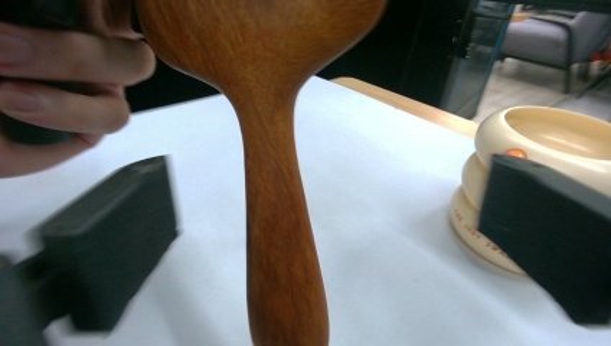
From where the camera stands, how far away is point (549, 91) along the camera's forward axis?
2736 mm

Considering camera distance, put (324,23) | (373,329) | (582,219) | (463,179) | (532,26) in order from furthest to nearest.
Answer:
(532,26)
(463,179)
(373,329)
(324,23)
(582,219)

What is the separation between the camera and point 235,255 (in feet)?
0.782

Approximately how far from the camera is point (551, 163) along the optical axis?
0.183m

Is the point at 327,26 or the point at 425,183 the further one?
the point at 425,183

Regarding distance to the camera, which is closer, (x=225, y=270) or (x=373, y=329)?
(x=373, y=329)

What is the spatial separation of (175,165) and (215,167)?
0.144ft

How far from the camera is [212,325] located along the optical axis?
193 millimetres

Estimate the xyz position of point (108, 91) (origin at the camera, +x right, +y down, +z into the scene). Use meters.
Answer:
(-0.088, -0.036, 0.139)

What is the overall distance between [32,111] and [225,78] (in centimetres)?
7.8

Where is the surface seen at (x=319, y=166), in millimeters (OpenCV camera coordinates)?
(15, -7, 343)

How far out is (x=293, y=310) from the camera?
10.5 centimetres

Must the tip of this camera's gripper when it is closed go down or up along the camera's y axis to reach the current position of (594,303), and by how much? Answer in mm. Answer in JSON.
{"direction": "down", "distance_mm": 20}

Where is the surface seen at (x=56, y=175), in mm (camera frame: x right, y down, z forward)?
(-251, 3, 315)

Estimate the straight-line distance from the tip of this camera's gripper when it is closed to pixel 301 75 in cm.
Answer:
4.1

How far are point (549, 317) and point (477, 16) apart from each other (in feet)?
4.930

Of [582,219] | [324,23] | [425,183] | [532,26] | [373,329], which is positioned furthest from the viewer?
[532,26]

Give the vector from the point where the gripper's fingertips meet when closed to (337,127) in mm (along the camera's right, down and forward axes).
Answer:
(36, -67, 311)

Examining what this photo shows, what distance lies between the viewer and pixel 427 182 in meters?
0.327

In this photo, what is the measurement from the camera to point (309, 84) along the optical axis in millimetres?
556

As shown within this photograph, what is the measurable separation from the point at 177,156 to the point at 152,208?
0.960 ft

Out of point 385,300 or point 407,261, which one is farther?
point 407,261

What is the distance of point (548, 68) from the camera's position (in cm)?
330.4

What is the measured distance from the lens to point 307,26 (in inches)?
3.53

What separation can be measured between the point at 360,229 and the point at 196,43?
8.26 inches

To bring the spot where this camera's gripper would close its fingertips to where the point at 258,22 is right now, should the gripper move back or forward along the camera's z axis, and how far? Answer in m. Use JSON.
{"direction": "back", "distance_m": 0.024}

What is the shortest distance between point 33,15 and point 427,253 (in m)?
0.264
